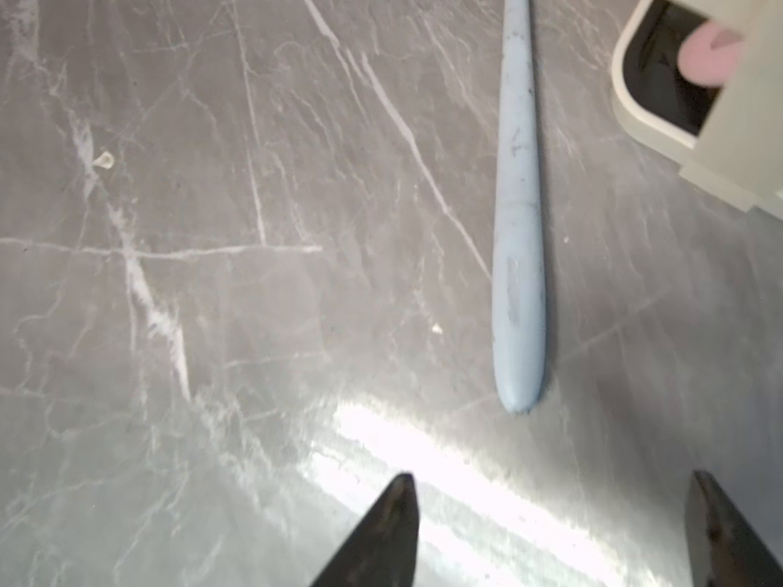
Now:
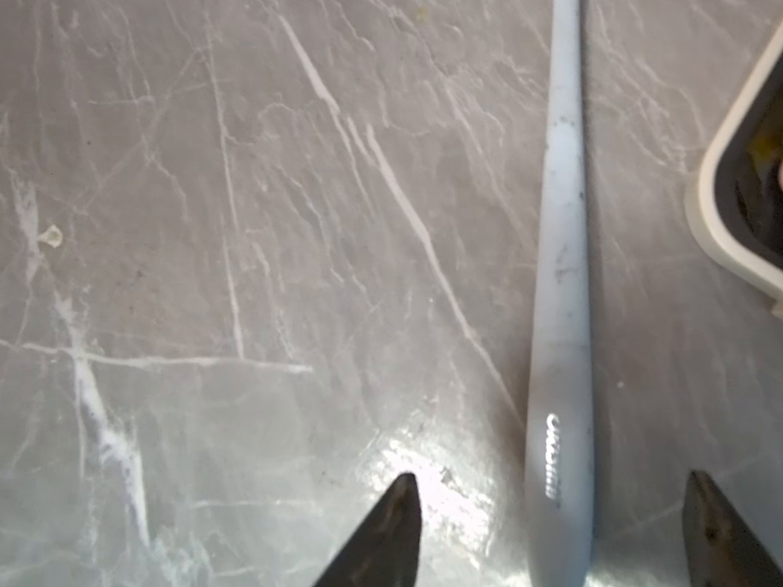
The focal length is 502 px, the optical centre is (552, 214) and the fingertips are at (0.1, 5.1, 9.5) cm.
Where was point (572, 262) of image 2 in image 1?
[524, 141]
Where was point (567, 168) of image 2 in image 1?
[518, 70]
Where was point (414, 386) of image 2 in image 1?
[404, 255]
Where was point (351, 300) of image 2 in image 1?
[352, 191]
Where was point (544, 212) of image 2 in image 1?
[501, 105]
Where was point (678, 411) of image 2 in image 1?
[611, 256]
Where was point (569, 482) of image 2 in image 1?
[524, 306]
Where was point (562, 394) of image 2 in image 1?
[517, 240]
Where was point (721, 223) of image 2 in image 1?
[633, 101]
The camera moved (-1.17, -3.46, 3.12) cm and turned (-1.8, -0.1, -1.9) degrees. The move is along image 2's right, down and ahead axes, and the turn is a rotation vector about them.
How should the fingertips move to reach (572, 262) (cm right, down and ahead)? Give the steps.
Same point in image 1: (524, 141)
Lens distortion: small
With the camera's turn undone = (524, 141) rotated by (1.8, 0.1, 1.9) degrees = (527, 124)
Disparity in y = 124 - 262 = -138 px
Pixels from centre = 124 - 214 = -90 px
Depth = (focal length * move down - pixels from centre * move ahead) / disparity = (502 * (-3.46) - (-90) * 3.12) / (-138) = (-1736.92 - (-280.8)) / (-138) = -1456.12 / (-138) = 10.6 cm
Right of the camera = (x - centre x) * depth / focal length = (572 - 552) * 10.6 / 502 = 0.4 cm
Down from the camera = (y - centre y) * depth / focal length = (262 - 214) * 10.6 / 502 = 1.0 cm
From the fingertips = (right, down, depth) - fingertips = (0.4, 1.0, 10.6) - (0.1, 5.1, 9.5) = (0.3, -4.1, 1.1) cm
If I closed now, would that point be between the fingertips? no
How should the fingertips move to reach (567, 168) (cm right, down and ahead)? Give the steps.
Same point in image 1: (518, 70)
Lens distortion: small
With the camera's turn undone = (518, 70) rotated by (1.8, 0.1, 1.9) degrees = (524, 52)
Disparity in y = 52 - 168 = -116 px
Pixels from centre = 52 - 214 = -162 px
Depth = (focal length * move down - pixels from centre * move ahead) / disparity = (502 * (-3.46) - (-162) * 3.12) / (-116) = (-1736.92 - (-505.44)) / (-116) = -1231.48 / (-116) = 10.6 cm
Right of the camera = (x - centre x) * depth / focal length = (567 - 552) * 10.6 / 502 = 0.3 cm
Down from the camera = (y - centre y) * depth / focal length = (168 - 214) * 10.6 / 502 = -1.0 cm
From the fingertips = (right, down, depth) - fingertips = (0.3, -1.0, 10.6) - (0.1, 5.1, 9.5) = (0.2, -6.1, 1.1) cm
If I closed now, would that point be between the fingertips? no
